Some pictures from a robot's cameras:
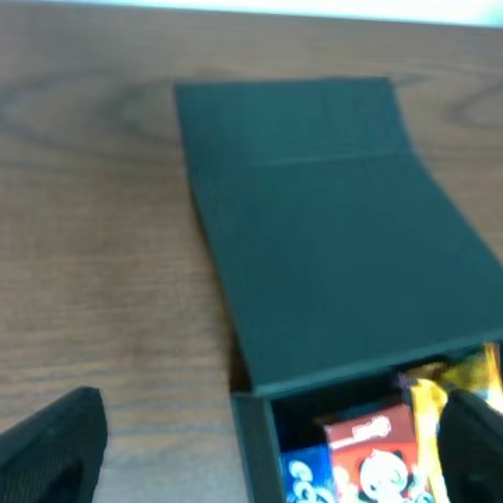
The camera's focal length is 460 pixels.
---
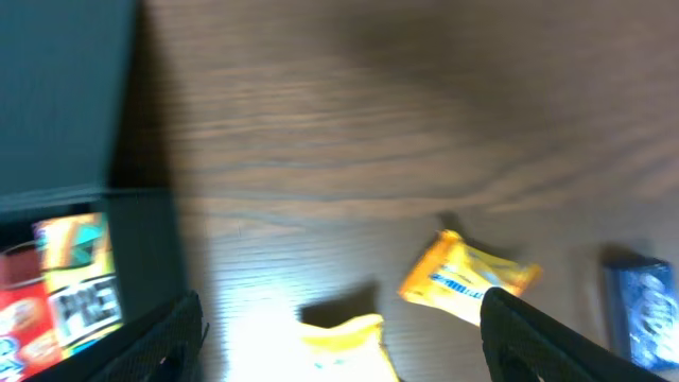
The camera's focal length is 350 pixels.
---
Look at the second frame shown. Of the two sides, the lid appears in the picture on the left.
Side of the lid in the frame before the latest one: right.
